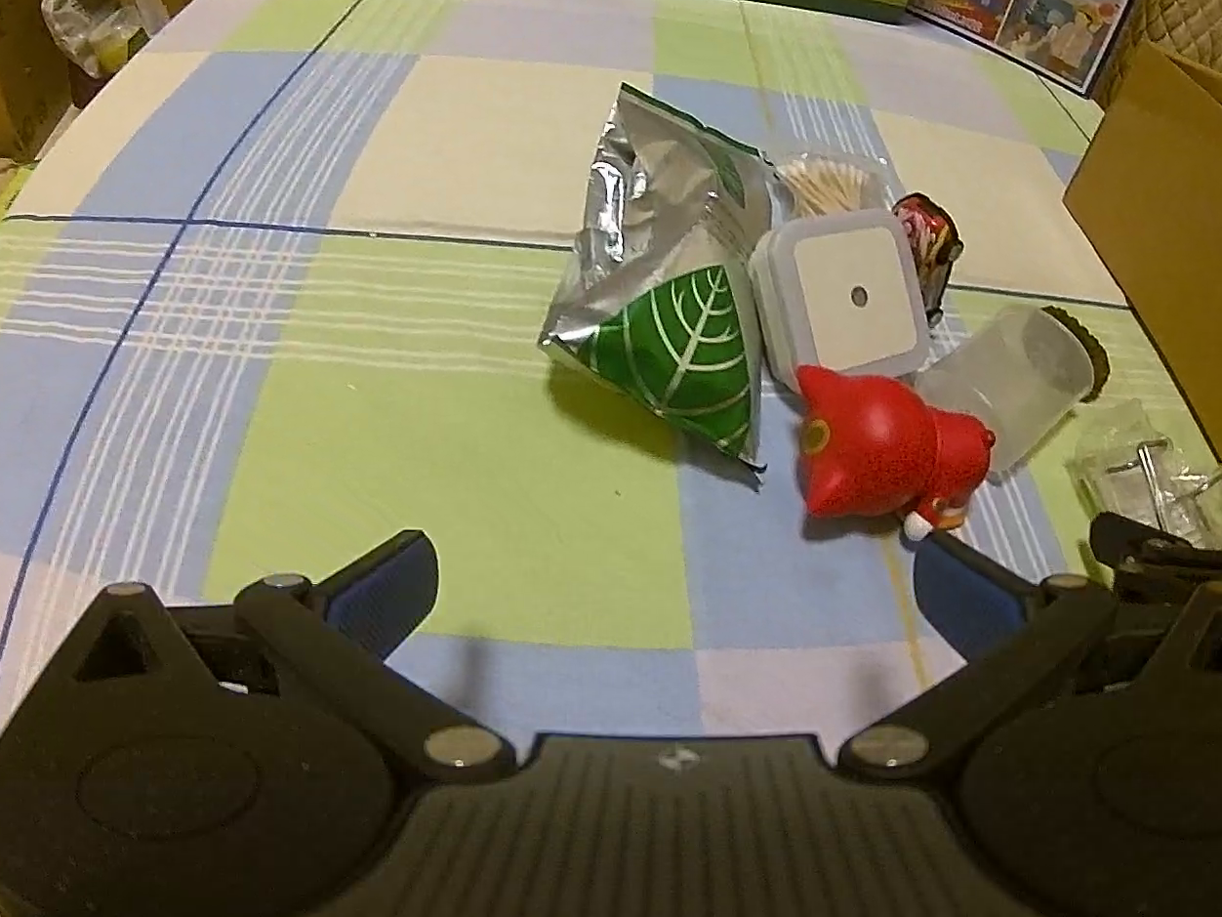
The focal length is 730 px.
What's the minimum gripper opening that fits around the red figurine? 44 mm
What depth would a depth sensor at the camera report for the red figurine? 217 mm
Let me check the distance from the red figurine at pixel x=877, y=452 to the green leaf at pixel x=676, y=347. 71 mm
